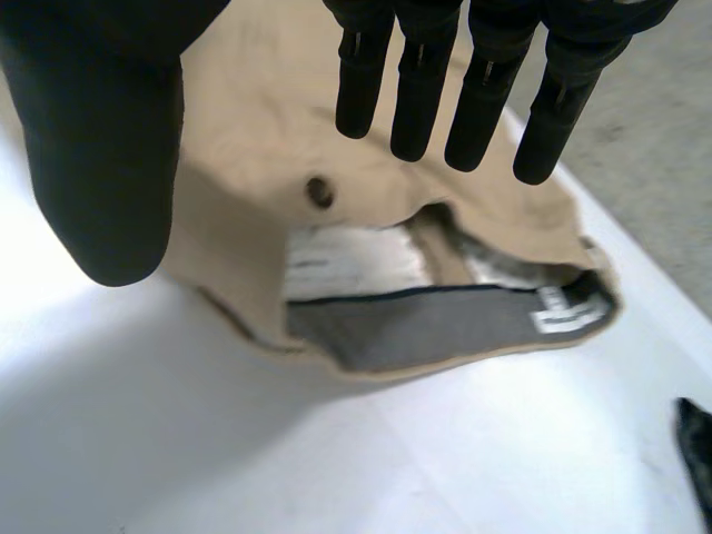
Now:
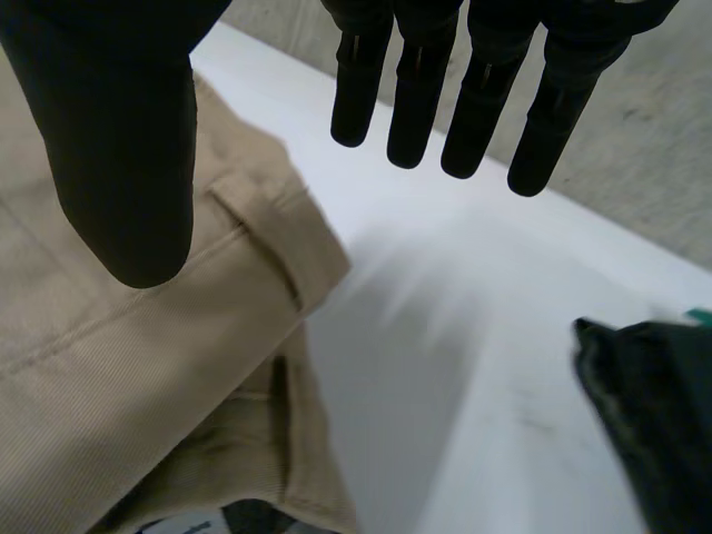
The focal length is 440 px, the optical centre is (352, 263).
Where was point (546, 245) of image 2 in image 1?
[658, 324]
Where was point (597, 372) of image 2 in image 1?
[695, 444]
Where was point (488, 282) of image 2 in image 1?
[620, 344]
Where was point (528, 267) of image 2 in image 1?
[646, 340]
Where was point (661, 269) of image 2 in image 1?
out of view
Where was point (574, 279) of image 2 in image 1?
[676, 362]
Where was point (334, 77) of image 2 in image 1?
hidden
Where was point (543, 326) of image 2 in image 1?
[655, 394]
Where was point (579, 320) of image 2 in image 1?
[684, 399]
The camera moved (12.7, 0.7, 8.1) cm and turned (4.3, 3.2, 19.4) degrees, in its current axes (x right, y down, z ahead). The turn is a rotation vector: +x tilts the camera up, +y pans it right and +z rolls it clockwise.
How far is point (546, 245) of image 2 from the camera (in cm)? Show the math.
Same point in image 1: (658, 324)
Lens distortion: small
Without the rotation = (658, 324) rotated by (-4.3, -3.2, -19.4) degrees = (633, 256)
Shift in x = 633 − 546 = 87 px
Pixels from centre = 633 − 352 = 281 px
Depth = (focal length × move right − pixels from centre × move ahead) / shift = (440 × 12.7 − 281 × 8.1) / 87 = (5588 − 2276.1) / 87 = 3311.9 / 87 = 38.1 cm
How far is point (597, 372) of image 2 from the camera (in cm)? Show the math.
Same point in image 1: (695, 444)
Lens distortion: small
Without the rotation = (695, 444) rotated by (-4.3, -3.2, -19.4) degrees = (709, 355)
Shift in x = 709 − 597 = 112 px
Pixels from centre = 709 − 352 = 357 px
Depth = (focal length × move right − pixels from centre × move ahead) / shift = (440 × 12.7 − 357 × 8.1) / 112 = (5588 − 2891.7) / 112 = 2696.3 / 112 = 24.1 cm
